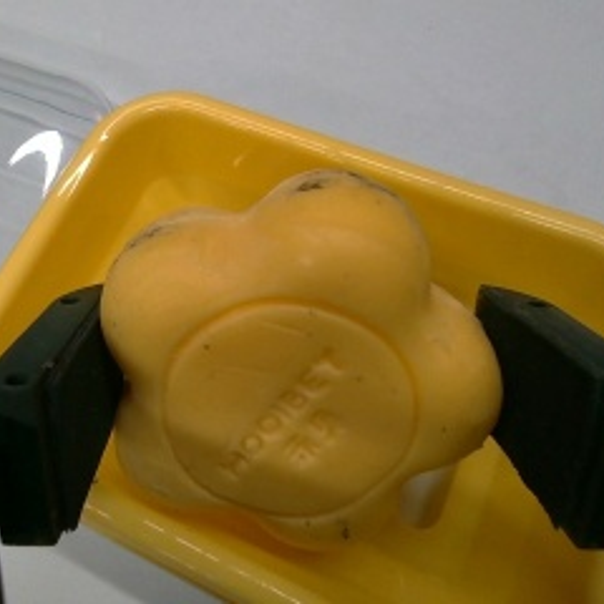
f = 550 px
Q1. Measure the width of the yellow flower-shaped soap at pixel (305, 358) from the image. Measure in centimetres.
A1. 5.6 centimetres

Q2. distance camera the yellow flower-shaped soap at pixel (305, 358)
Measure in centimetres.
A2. 7.2 centimetres

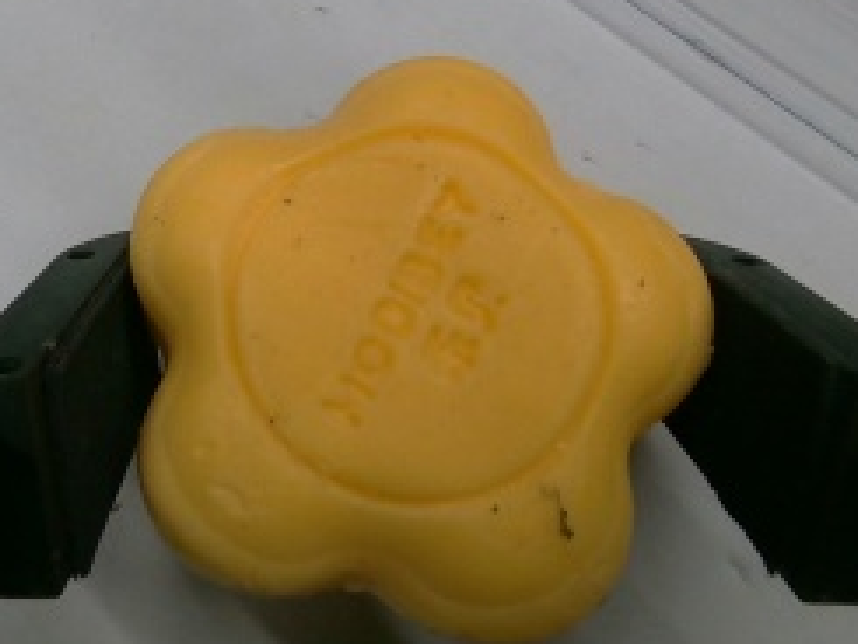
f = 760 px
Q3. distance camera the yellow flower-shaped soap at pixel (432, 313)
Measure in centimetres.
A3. 7.7 centimetres

